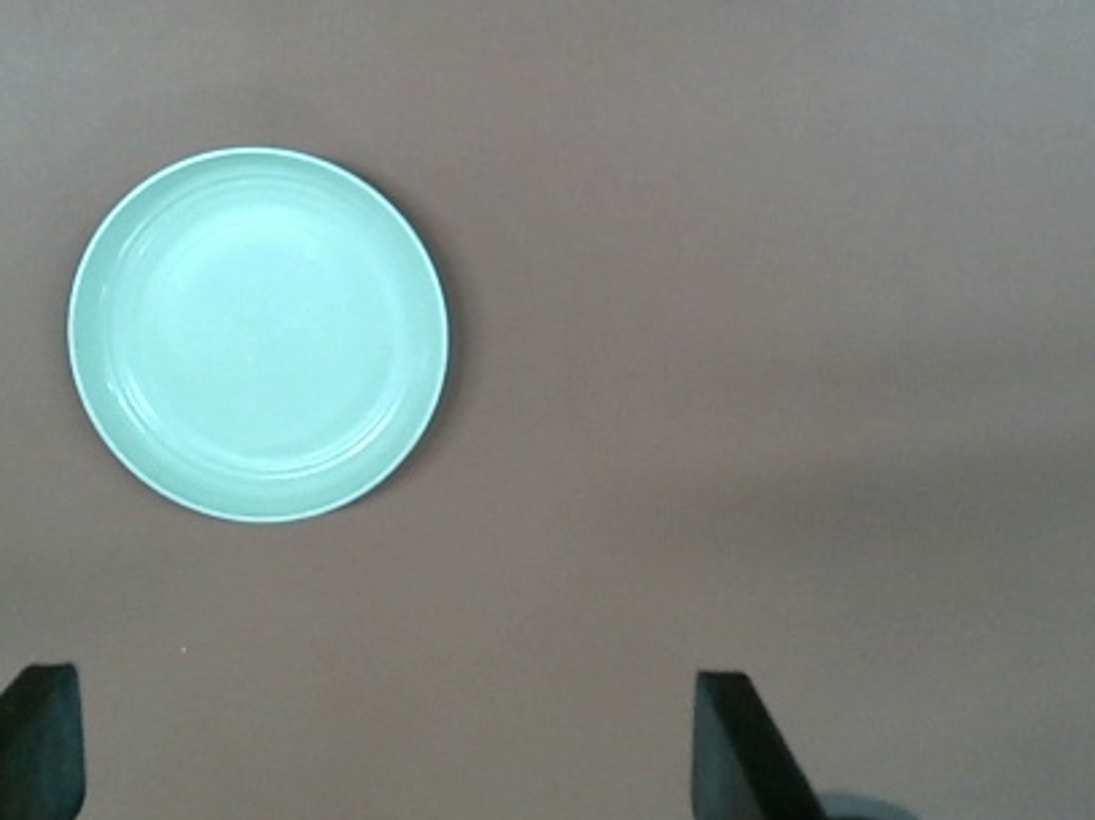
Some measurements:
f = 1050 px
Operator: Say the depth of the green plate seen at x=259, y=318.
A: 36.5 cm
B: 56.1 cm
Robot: B
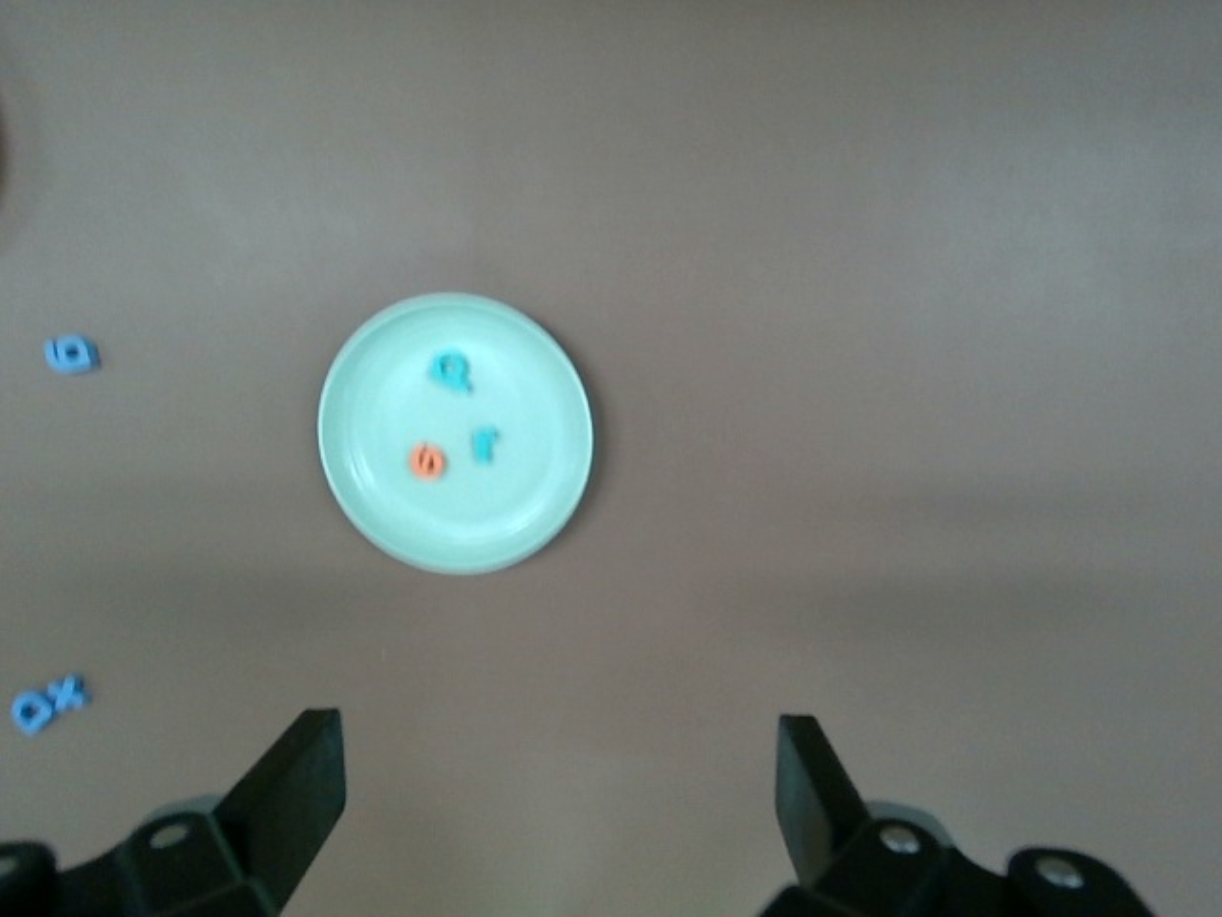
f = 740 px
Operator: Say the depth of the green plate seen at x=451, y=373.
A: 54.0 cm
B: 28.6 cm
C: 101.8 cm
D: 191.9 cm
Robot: A
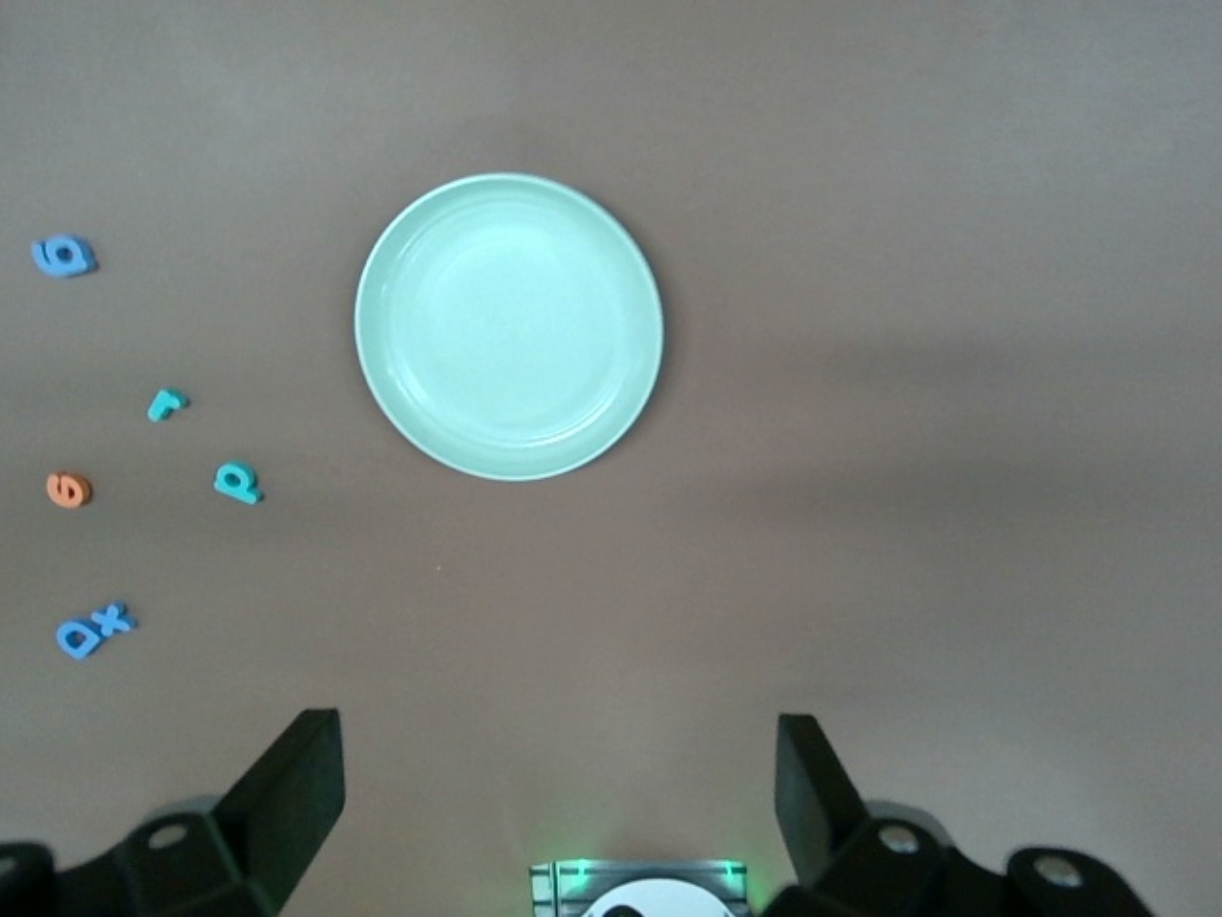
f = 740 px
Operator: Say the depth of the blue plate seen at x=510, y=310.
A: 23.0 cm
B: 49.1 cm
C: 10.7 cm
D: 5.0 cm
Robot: B
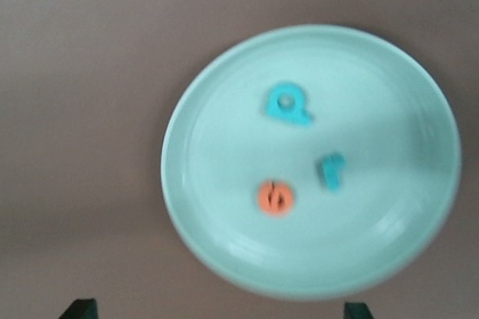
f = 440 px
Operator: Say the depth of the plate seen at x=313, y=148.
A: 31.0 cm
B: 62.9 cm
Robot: A
